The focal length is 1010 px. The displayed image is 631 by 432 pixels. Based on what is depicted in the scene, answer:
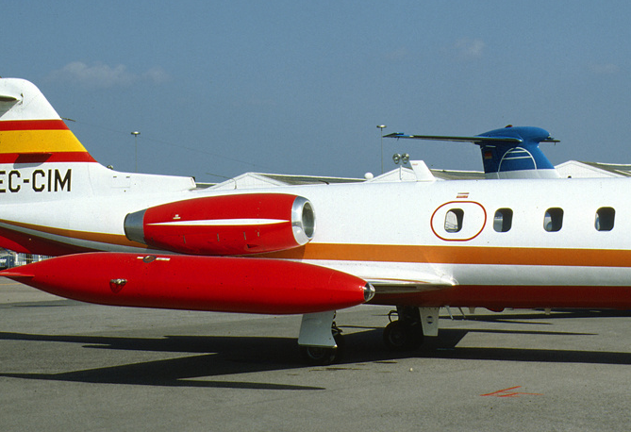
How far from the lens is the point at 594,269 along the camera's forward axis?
45.0ft

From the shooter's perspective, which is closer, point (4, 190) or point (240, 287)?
point (240, 287)

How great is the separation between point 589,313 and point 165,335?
1055 centimetres

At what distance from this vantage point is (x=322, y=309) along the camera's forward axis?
13.0m

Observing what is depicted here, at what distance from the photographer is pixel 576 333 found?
60.4ft

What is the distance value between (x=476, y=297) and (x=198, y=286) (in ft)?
13.8

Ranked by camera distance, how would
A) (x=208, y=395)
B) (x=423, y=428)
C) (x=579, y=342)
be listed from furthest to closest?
(x=579, y=342) → (x=208, y=395) → (x=423, y=428)

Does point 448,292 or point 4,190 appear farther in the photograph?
point 4,190

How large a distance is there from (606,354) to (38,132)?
10.4 meters

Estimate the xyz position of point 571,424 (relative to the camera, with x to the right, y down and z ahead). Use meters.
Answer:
(2.44, 1.99, 9.53)

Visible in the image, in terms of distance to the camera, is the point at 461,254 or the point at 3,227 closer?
the point at 461,254

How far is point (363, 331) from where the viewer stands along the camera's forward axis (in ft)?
65.7

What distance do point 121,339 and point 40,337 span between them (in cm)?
169

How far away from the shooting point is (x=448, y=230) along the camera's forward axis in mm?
14863

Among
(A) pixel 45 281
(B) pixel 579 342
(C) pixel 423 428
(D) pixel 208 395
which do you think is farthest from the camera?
(B) pixel 579 342

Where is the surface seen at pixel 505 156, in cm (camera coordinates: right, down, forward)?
(501, -158, 2645)

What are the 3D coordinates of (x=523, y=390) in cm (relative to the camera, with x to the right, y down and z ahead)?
(242, 204, 1172)

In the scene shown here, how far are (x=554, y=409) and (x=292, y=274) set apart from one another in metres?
4.07

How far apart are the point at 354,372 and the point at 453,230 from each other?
2.61m

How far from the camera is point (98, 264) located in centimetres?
1393

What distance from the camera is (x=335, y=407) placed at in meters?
10.9

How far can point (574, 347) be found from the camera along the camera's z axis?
1602 centimetres

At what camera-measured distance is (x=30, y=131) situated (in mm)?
18267
